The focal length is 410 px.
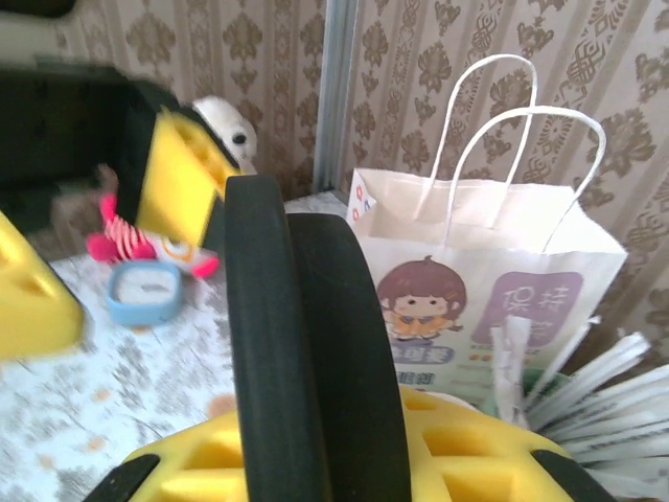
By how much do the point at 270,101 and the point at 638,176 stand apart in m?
0.581

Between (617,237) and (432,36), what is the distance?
1.231 feet

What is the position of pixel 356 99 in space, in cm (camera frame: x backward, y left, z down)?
(-78.2, -3.7, -28.9)

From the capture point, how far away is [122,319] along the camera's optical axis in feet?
1.719

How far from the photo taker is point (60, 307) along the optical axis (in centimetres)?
10.0

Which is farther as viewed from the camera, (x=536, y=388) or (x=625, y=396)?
(x=536, y=388)

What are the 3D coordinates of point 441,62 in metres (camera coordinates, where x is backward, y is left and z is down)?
(-0.596, -0.153, -0.277)

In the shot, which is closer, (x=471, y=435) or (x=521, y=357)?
(x=471, y=435)

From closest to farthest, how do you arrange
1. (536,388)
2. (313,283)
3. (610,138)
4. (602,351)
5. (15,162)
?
(313,283) → (15,162) → (536,388) → (610,138) → (602,351)

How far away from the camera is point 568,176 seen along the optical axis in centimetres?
49.1

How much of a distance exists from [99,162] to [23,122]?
0.131 ft

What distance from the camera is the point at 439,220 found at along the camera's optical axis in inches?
15.60

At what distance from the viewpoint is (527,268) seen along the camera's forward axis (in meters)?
0.299

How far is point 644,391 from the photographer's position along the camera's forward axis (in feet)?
0.968

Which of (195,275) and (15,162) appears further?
(195,275)

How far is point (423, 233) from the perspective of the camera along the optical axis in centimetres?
39.6

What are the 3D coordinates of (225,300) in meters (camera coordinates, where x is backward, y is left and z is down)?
(-0.596, 0.164, 0.073)

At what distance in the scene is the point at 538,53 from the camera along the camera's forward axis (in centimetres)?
47.9

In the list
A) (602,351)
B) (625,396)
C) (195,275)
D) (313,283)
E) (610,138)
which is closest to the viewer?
(313,283)

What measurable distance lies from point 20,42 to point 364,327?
65.8 centimetres

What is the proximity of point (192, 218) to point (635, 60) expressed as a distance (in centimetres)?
46.2

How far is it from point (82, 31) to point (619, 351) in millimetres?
705

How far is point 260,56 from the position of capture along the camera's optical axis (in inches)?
27.27
